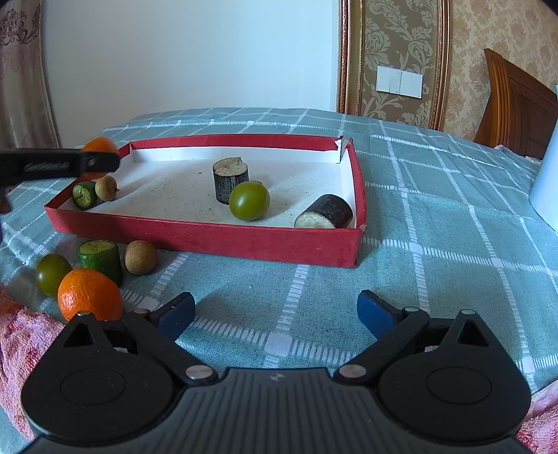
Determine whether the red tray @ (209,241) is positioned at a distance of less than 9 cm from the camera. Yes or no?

No.

